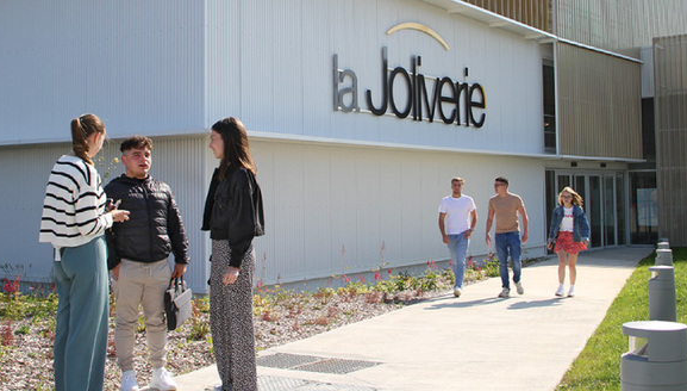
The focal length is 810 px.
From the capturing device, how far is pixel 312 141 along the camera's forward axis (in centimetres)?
1488

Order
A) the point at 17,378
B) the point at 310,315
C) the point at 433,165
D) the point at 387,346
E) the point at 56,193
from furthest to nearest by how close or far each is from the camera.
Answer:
1. the point at 433,165
2. the point at 310,315
3. the point at 387,346
4. the point at 17,378
5. the point at 56,193

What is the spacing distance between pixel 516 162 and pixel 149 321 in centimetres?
1743

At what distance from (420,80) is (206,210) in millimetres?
12496

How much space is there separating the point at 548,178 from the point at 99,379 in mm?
20382

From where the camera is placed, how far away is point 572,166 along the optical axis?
83.9 feet

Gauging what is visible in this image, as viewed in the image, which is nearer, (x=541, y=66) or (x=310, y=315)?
(x=310, y=315)

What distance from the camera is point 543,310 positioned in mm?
11144

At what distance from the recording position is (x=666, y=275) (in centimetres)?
800

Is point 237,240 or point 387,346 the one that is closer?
point 237,240

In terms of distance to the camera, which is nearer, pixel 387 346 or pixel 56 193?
pixel 56 193

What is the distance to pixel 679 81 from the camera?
25.0m

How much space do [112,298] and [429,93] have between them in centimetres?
1076

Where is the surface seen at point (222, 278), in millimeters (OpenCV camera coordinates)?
(-921, 627, 6179)

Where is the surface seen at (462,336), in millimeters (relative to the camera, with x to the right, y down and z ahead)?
(1334, 1579, 9112)

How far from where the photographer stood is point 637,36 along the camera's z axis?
91.1 ft

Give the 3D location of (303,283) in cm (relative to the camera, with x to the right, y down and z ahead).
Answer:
(-74, 160, 1491)

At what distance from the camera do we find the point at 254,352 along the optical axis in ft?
20.5

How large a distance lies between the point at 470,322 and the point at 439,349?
183cm

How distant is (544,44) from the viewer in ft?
78.2

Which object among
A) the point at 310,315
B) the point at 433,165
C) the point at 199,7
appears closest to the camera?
the point at 310,315

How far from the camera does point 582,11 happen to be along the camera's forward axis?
24.9 metres

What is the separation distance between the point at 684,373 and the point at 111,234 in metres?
4.20
